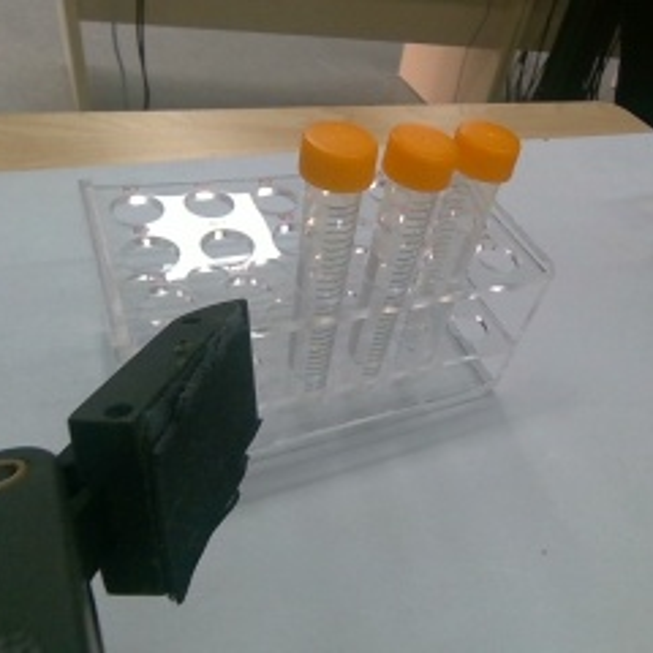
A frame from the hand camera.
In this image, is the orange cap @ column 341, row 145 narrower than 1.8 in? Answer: yes
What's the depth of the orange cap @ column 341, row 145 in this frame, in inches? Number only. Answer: 6.1
